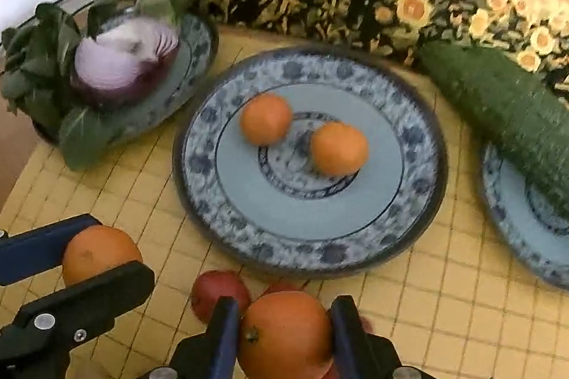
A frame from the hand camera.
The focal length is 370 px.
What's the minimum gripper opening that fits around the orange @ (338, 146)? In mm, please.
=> 34 mm
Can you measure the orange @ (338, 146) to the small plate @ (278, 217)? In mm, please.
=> 55 mm
